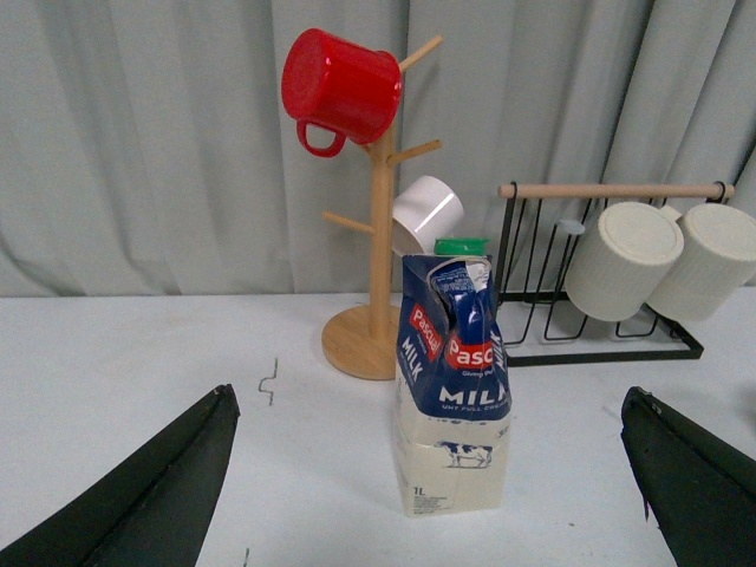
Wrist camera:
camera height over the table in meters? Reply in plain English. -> It's 0.326 m up.
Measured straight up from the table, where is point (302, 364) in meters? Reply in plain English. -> It's 0.000 m up.
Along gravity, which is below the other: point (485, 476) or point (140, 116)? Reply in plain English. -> Point (485, 476) is lower.
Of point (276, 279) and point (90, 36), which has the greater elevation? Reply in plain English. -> Point (90, 36) is higher.
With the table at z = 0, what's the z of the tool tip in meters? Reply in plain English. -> The drop is 0.255 m.
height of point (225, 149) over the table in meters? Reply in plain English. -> Its height is 0.195 m.
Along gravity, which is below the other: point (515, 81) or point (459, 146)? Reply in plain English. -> Point (459, 146) is lower.
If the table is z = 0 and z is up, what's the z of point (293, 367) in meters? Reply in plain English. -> Its height is 0.000 m.
